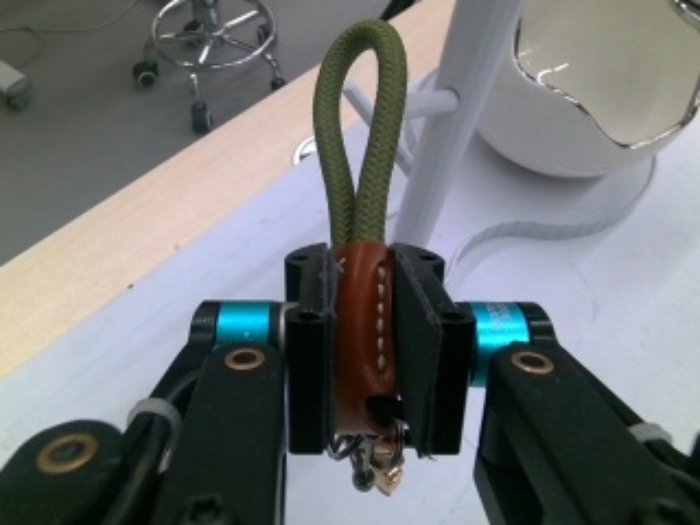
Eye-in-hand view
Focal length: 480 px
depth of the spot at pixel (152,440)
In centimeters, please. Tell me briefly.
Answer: The z-distance from the camera to the spot at pixel (152,440) is 6.0 centimeters.
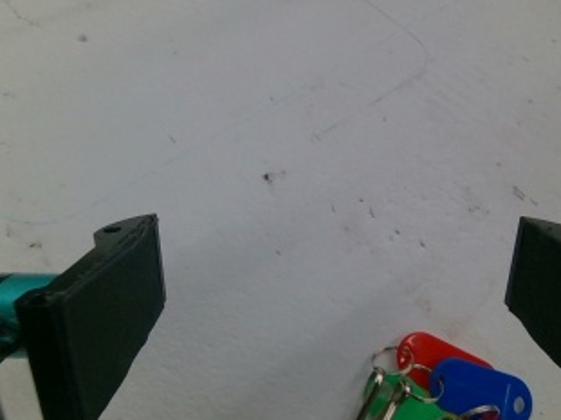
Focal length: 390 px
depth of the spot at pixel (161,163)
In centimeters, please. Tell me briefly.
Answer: The z-distance from the camera to the spot at pixel (161,163) is 20.9 centimeters.
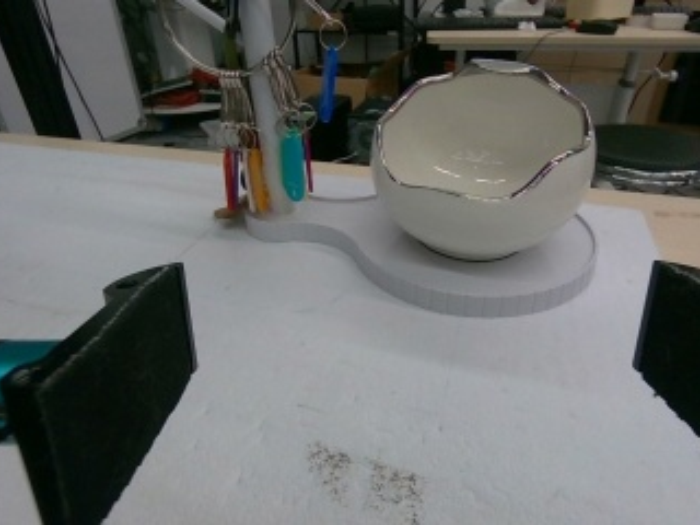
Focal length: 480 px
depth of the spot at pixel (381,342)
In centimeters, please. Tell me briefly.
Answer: The z-distance from the camera to the spot at pixel (381,342) is 25.7 centimeters.
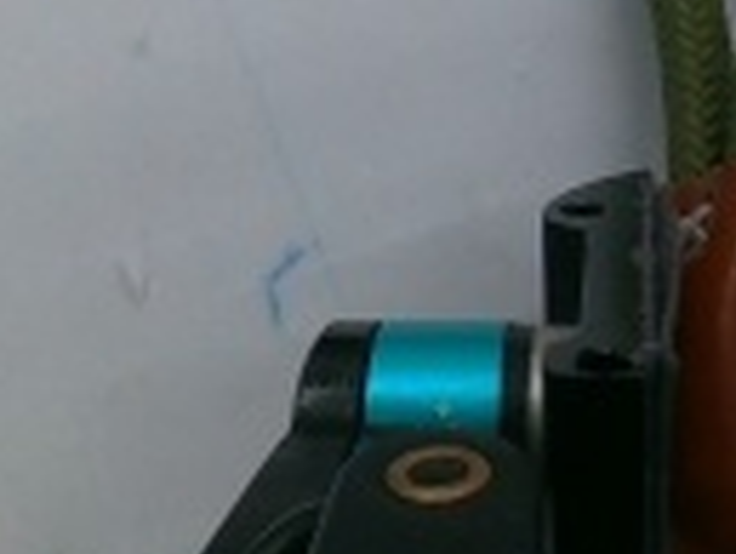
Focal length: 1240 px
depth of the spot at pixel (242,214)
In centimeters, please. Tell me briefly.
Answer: The z-distance from the camera to the spot at pixel (242,214) is 12.6 centimeters.
